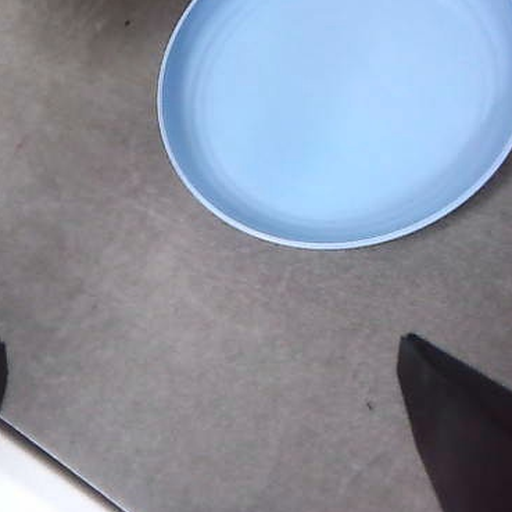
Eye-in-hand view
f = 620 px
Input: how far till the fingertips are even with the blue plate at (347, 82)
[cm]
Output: 25.5 cm forward.
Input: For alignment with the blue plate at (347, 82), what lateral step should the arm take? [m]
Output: Looks like 0.082 m right.
